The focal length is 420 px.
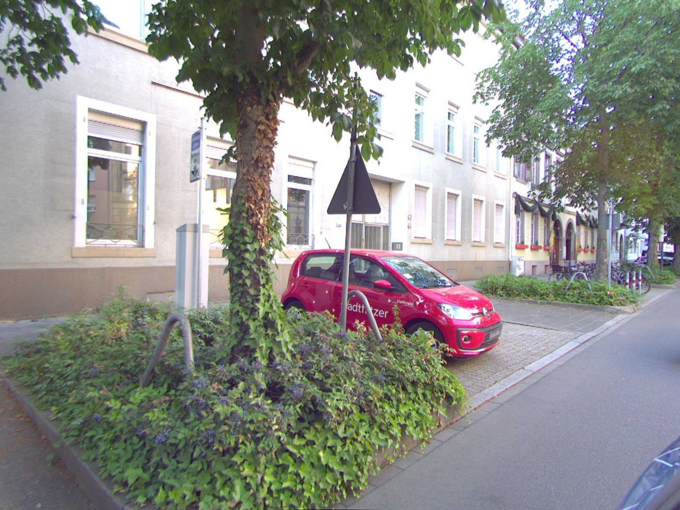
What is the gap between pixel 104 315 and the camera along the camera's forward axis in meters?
5.02

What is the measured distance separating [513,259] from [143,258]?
19.3 meters

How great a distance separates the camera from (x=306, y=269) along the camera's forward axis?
23.1 feet

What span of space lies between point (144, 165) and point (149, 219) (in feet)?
3.50

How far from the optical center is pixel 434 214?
16664mm

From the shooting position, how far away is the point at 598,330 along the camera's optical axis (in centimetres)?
850

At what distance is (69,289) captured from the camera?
735 centimetres

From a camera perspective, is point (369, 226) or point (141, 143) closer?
point (141, 143)

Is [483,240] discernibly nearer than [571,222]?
Yes

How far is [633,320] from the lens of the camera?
9757 millimetres

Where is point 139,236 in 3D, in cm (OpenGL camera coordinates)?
(-408, 37, -850)

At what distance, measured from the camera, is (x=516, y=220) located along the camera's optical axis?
76.0 feet

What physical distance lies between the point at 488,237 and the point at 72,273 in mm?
17654

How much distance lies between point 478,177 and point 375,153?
689 inches

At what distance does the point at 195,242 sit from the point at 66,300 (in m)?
28.5

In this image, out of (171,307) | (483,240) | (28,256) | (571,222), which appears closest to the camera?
(171,307)

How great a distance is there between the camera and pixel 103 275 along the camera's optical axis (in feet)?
25.4

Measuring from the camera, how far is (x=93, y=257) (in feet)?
25.2

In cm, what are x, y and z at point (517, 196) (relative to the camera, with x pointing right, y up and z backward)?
(968, 305, -2322)

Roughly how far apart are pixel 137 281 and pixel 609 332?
30.3 ft

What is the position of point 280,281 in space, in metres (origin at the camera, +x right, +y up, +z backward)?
(-0.48, -0.21, -3.38)

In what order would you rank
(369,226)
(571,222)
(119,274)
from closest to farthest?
(119,274) < (369,226) < (571,222)

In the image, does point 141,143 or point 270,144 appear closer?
point 270,144
